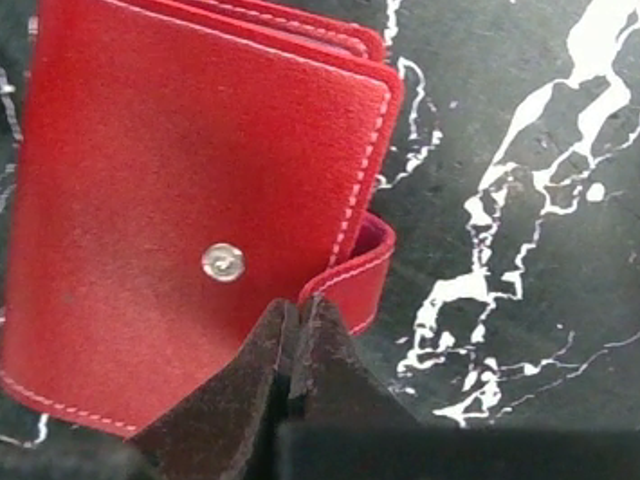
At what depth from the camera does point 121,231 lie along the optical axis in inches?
6.54

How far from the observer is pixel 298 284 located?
0.545ft

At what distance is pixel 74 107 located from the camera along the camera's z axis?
0.158 metres

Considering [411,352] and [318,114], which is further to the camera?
[411,352]

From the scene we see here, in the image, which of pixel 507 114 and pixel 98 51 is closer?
pixel 98 51

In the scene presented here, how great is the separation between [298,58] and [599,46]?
2.78 inches

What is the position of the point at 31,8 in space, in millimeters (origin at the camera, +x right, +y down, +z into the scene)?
(-64, -51, 172)

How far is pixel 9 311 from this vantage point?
17.3 centimetres

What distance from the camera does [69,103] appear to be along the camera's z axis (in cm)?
15.8

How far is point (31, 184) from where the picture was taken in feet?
0.540

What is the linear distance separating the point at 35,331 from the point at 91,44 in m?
0.064

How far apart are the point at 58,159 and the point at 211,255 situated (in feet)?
0.121

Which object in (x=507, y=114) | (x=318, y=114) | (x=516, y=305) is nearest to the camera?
(x=318, y=114)

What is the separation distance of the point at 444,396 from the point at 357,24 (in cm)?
10.2

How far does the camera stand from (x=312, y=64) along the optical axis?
147 millimetres

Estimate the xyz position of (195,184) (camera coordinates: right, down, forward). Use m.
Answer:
(-0.025, -0.011, 0.161)

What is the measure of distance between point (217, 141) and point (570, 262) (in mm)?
94

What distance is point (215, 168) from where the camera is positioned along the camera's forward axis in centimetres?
15.9

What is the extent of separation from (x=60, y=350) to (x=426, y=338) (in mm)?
90

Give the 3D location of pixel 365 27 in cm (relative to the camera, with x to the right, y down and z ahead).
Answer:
(1.0, -4.6, 17.0)

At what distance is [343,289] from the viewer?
0.163 metres

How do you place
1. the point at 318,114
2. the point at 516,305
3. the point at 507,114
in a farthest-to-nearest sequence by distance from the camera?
the point at 516,305, the point at 507,114, the point at 318,114

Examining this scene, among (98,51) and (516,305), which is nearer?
(98,51)
